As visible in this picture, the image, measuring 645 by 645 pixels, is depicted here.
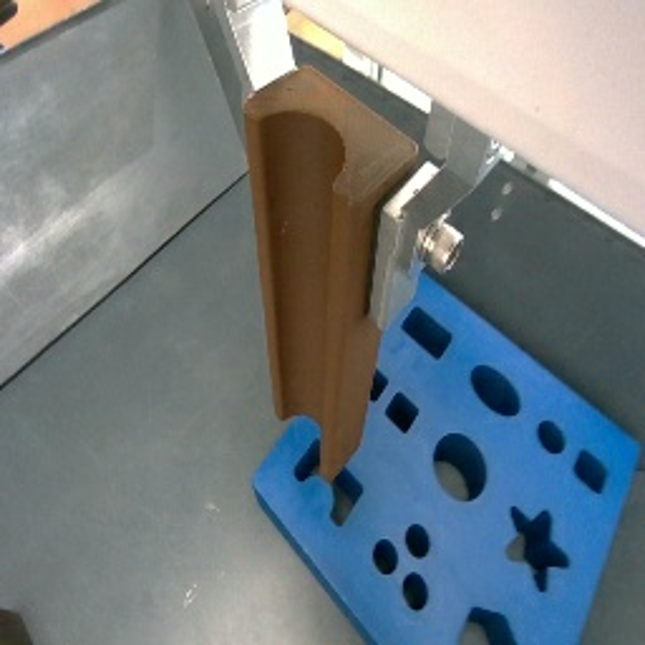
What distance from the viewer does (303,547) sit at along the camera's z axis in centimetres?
29.3

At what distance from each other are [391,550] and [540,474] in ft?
0.425

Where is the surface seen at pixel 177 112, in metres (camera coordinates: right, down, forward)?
(-0.176, -0.202, 0.499)

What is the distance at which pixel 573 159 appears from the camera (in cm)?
6.5

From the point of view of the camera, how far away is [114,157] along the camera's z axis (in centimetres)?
46.2

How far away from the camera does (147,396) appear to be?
0.404 metres

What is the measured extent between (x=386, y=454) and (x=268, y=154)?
24.1cm

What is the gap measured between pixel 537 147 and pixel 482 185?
1.022ft

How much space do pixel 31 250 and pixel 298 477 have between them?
0.341m

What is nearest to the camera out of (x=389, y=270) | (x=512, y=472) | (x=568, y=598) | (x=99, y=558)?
(x=389, y=270)

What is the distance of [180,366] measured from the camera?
419 millimetres

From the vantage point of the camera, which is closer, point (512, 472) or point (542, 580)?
point (542, 580)

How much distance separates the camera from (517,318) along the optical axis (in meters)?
0.378

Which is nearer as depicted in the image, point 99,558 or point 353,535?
point 353,535

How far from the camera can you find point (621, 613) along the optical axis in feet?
0.947

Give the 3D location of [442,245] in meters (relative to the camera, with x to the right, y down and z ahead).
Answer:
(0.035, -0.016, 0.109)

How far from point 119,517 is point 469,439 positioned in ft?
1.025

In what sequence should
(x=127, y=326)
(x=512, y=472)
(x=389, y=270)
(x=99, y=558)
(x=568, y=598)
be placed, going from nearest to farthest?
(x=389, y=270) < (x=568, y=598) < (x=512, y=472) < (x=99, y=558) < (x=127, y=326)

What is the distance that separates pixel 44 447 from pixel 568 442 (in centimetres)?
48.0

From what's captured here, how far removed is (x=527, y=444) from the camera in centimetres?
32.5

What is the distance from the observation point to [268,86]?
0.127 metres

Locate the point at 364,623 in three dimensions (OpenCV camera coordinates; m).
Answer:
(0.034, 0.157, 0.271)

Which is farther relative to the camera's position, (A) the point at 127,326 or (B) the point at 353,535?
(A) the point at 127,326
